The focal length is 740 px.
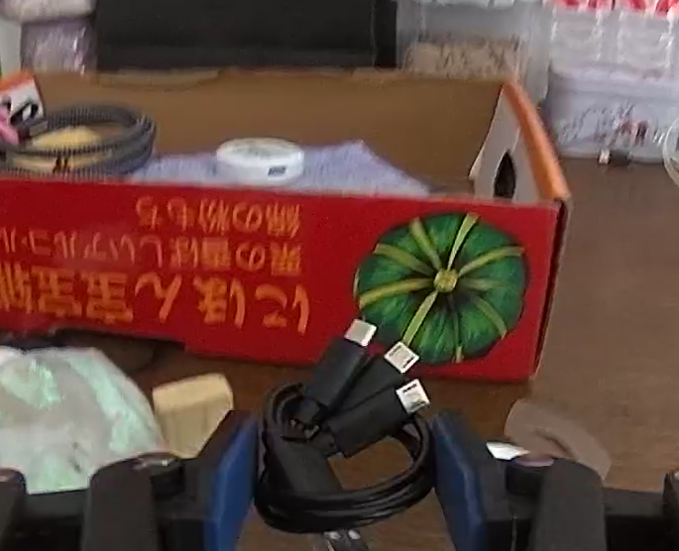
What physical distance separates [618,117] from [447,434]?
1.528 ft

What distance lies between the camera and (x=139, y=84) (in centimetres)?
46.6

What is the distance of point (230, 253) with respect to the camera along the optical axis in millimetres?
256

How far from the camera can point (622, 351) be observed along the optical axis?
290mm

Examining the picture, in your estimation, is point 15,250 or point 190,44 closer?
point 15,250

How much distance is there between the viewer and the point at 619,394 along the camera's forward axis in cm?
26.2

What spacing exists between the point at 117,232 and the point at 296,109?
22.8cm

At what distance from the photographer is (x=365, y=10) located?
1.820ft

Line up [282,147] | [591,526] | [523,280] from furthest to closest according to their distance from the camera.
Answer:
[282,147] > [523,280] > [591,526]

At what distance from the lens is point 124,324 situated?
27.9 cm

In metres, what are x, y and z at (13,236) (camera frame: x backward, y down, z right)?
(-0.266, -0.014, -0.126)

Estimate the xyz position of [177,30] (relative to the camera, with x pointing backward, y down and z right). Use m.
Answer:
(-0.602, -0.211, -0.140)

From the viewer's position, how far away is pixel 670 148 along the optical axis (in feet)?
1.72

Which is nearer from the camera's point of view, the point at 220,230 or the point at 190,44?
the point at 220,230

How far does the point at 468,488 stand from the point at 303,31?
52.6 centimetres

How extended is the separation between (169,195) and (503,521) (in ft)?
0.61

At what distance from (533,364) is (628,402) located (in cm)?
4.0

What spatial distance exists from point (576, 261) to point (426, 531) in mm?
211

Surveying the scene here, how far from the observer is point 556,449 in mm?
232

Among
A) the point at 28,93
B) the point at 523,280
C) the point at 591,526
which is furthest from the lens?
the point at 28,93

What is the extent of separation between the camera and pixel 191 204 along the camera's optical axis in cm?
25.0

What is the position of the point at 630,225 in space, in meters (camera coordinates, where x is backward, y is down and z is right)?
(-0.414, -0.029, 0.173)
